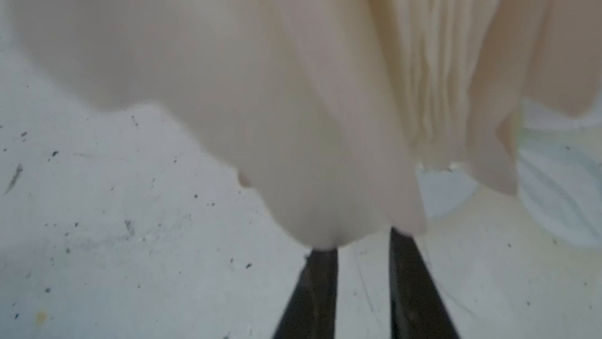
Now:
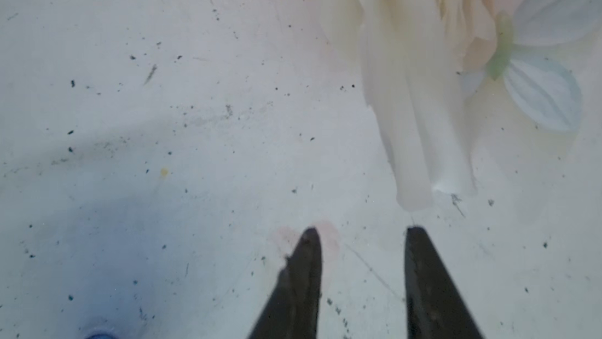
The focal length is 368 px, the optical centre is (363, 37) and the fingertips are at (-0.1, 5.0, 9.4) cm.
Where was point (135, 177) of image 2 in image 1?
out of view
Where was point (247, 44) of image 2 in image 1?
[151, 133]
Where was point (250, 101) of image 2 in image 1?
[159, 214]
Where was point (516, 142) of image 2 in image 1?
[529, 262]
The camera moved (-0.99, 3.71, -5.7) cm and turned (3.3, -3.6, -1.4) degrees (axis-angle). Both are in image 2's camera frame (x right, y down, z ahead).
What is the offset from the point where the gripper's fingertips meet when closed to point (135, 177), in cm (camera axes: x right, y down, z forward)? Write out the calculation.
Match in image 1: out of view, so can't triangulate
Depth ~ 20.1 cm
Right of the camera ~ -12.4 cm
Down from the camera ~ 7.1 cm
From the fingertips = (right, down, depth) - fingertips = (-12.4, 7.1, 20.1) - (-0.1, 5.0, 9.4) = (-12.3, 2.1, 10.7) cm
Between the fingers? no
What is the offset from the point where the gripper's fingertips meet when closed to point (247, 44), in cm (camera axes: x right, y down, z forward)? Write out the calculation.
Match in image 1: (151, 133)
Lens distortion: small
Without the rotation = (151, 133) rotated by (-3.3, 3.6, 1.4) degrees = (175, 147)
Shift in y = 147 - 44 = 103 px
Pixels from centre = 147 - 37 = 110 px
Depth = (focal length * move down - pixels from centre * move ahead) / shift = (368 * 3.71 - 110 * (-5.7)) / 103 = (1365.28 - (-627)) / 103 = 1992.28 / 103 = 19.3 cm
Right of the camera = (x - centre x) * depth / focal length = (247 - 363) * 19.3 / 368 = -6.1 cm
Down from the camera = (y - centre y) * depth / focal length = (44 - 37) * 19.3 / 368 = 0.4 cm
From the fingertips = (right, down, depth) - fingertips = (-6.1, 0.4, 19.3) - (-0.1, 5.0, 9.4) = (-6.0, -4.6, 9.9) cm
Between the fingers? no
